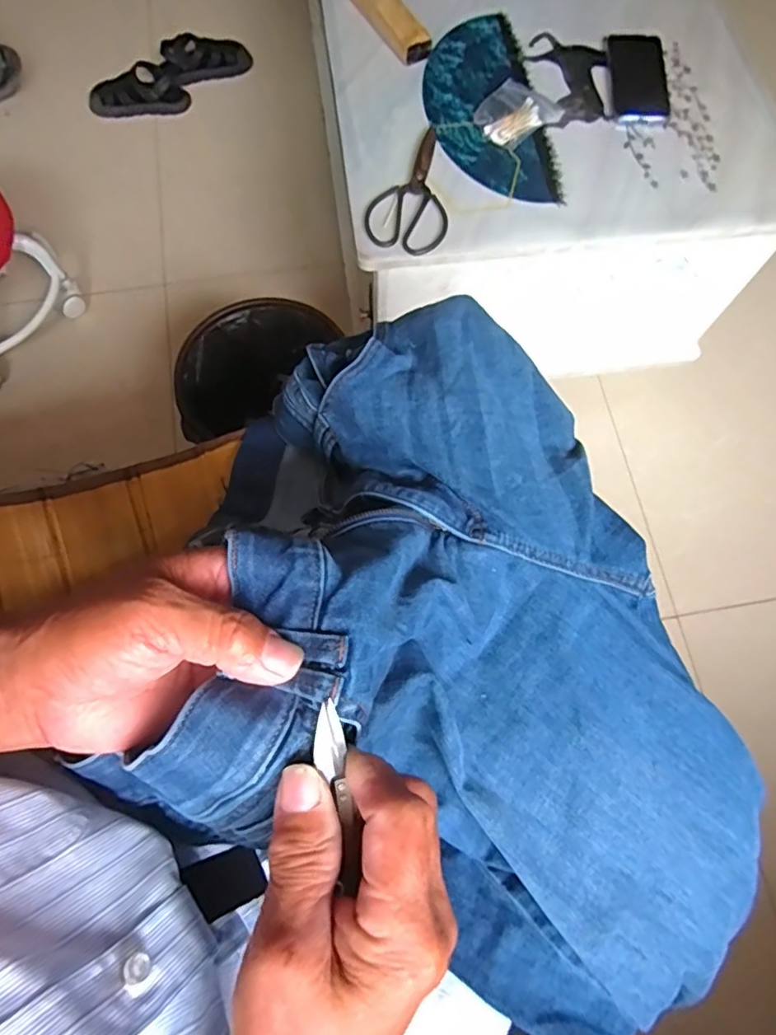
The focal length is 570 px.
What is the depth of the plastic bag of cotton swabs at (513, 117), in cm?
76.0
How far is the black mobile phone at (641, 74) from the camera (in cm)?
78.3
